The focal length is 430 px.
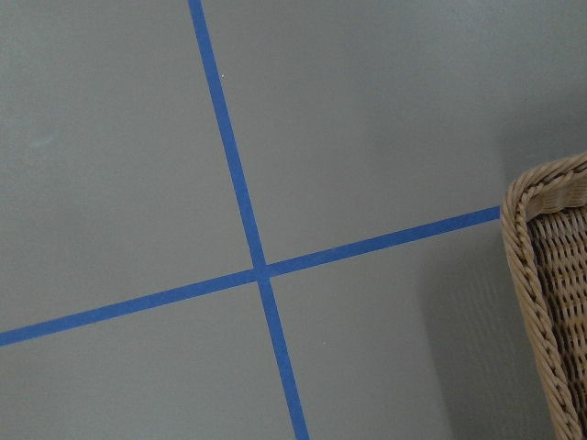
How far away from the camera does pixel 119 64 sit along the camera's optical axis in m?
0.347

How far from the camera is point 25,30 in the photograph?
0.348m

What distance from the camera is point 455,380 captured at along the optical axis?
333 millimetres

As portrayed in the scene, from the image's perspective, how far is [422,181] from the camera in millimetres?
342

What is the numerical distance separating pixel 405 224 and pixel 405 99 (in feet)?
0.333

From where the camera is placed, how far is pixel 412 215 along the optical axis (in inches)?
13.40

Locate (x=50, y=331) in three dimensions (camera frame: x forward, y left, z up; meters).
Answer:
(0.336, 0.192, -0.087)

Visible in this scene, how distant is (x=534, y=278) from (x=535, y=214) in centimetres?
7.3

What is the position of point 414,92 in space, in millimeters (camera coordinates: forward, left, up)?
(346, -98, 105)

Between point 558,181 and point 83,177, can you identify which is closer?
point 558,181

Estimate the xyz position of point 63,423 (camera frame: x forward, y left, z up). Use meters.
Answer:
(0.332, 0.180, -0.158)

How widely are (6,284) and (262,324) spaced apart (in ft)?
0.677

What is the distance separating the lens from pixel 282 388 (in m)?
0.333

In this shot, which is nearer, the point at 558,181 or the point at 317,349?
the point at 558,181

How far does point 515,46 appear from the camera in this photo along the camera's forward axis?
1.142 feet

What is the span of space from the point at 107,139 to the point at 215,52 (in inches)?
4.42

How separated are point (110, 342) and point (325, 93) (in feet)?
0.860

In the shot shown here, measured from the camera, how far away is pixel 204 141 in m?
0.344

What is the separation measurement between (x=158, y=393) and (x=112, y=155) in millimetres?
193

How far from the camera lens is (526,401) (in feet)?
1.086
